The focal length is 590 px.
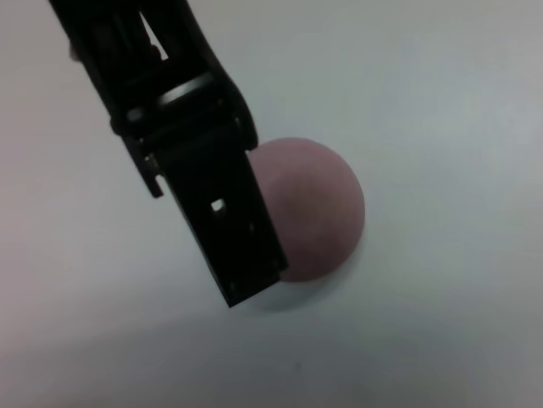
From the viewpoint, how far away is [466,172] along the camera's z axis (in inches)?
12.79

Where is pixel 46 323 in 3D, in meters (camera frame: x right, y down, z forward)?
(-0.132, 0.071, 0.353)

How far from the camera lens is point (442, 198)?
32.6cm

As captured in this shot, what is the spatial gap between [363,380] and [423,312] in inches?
1.93

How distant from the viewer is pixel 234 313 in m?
0.333

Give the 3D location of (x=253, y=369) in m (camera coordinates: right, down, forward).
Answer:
(-0.010, 0.092, 0.329)

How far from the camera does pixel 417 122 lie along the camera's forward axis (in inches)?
13.13

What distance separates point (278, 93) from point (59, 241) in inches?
6.17

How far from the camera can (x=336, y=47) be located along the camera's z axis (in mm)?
348

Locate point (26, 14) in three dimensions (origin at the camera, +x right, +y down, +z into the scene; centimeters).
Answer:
(-15.2, -11.8, 37.6)

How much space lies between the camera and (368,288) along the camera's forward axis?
327 mm

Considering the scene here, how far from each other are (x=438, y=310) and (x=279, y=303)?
8.6cm

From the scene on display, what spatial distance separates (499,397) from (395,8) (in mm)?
219

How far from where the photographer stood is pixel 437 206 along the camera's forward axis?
0.325 metres

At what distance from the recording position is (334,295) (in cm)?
32.8

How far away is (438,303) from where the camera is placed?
32.0 centimetres

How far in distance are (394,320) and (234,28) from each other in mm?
195

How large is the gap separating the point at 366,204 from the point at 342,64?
8.3 centimetres
